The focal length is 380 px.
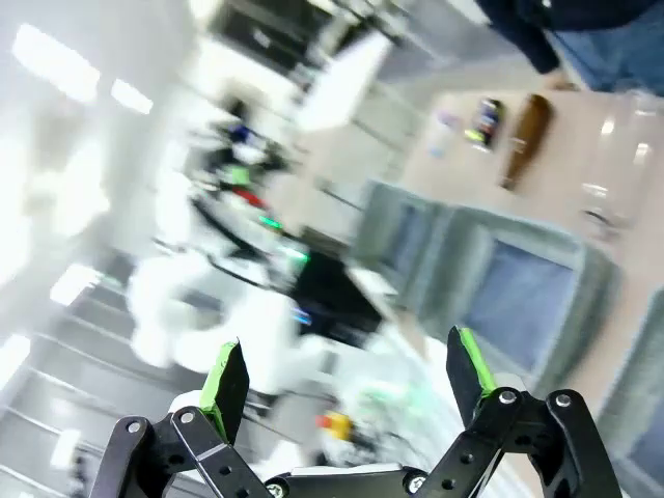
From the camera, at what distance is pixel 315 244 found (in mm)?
2107

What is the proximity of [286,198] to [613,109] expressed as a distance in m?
1.99

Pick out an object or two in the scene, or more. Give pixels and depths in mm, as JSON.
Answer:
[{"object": "black-blue can", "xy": [482, 119], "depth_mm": 724}]

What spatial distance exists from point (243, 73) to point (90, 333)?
391.5 cm

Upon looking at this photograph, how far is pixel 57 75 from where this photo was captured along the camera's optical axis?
6.442 ft

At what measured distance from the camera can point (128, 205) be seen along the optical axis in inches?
190.41

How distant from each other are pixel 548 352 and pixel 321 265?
1.69 meters

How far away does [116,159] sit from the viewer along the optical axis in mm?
3673

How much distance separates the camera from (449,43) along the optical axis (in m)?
2.79

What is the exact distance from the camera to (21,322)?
8.376 feet

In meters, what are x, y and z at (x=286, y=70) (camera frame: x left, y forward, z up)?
(0.640, 4.837, 2.613)

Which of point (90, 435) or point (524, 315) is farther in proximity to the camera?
point (90, 435)

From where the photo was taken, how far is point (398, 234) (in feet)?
3.06

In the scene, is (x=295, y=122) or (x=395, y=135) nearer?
(x=395, y=135)

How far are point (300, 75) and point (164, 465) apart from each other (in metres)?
5.47

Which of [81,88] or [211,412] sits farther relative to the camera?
[81,88]

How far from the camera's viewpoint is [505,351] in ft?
1.74

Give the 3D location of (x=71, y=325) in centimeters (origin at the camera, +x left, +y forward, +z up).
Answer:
(281.4, 334.9, -73.6)
